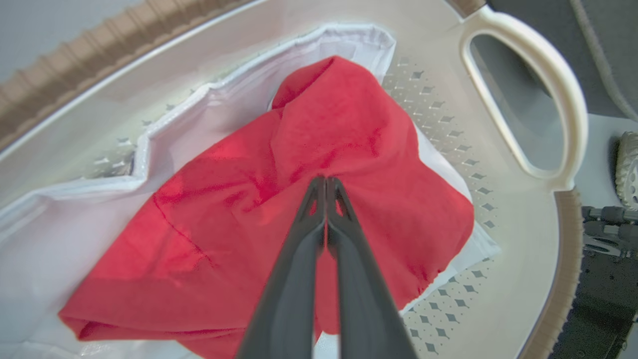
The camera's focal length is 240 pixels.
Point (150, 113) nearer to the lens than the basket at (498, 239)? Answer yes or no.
Yes.

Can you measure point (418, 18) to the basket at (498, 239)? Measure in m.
About 0.161 meters.

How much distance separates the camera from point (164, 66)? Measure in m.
About 0.109 meters.

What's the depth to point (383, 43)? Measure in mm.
About 157 millimeters.

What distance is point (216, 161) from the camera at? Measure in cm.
About 14.4 centimeters.

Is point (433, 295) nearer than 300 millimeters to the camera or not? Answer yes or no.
Yes.

